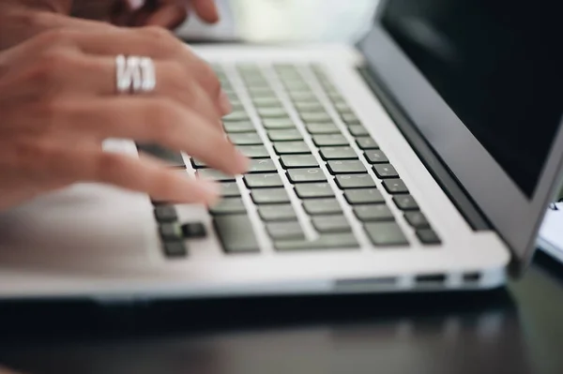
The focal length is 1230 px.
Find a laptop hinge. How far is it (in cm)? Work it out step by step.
Pixel: (427, 154)
Edge pixels: (361, 66), (483, 229)
Size in pixels = sqrt((483 - 361)^2 + (229 - 66)^2) = 204 px
Physical size ≈ 9.8 cm
Distance from the camera = focal length * physical size / size in pixels = 1230 * 9.8 / 204 = 59.1 cm
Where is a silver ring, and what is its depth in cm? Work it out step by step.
Pixel: (135, 74)
Edge pixels: (115, 66), (156, 83)
Size in pixels = sqrt((156 - 115)^2 + (83 - 66)^2) = 44 px
Physical size ≈ 1.8 cm
Distance from the camera = focal length * physical size / size in pixels = 1230 * 1.8 / 44 = 50.3 cm
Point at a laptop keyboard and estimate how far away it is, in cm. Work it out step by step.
Pixel: (303, 172)
Edge pixels: (143, 149), (438, 242)
Size in pixels = sqrt((438 - 143)^2 + (242 - 149)^2) = 309 px
Physical size ≈ 14.3 cm
Distance from the camera = focal length * physical size / size in pixels = 1230 * 14.3 / 309 = 56.9 cm
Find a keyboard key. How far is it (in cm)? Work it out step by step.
Pixel: (320, 243)
Edge pixels: (274, 246), (357, 240)
Size in pixels = sqrt((357 - 274)^2 + (246 - 240)^2) = 83 px
Physical size ≈ 3.4 cm
Distance from the camera = focal length * physical size / size in pixels = 1230 * 3.4 / 83 = 50.4 cm
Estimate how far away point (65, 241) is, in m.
0.50
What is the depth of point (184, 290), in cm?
47.8
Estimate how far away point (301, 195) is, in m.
0.54
